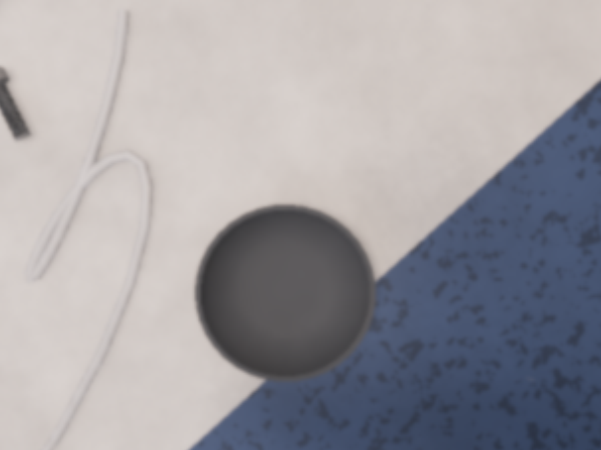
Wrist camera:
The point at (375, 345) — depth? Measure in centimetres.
36.8 cm
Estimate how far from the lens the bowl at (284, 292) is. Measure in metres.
0.358 m
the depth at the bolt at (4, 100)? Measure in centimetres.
33.5 cm
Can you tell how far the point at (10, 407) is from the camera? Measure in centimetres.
36.3 cm
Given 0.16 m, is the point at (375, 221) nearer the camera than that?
No
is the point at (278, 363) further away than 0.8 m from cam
No
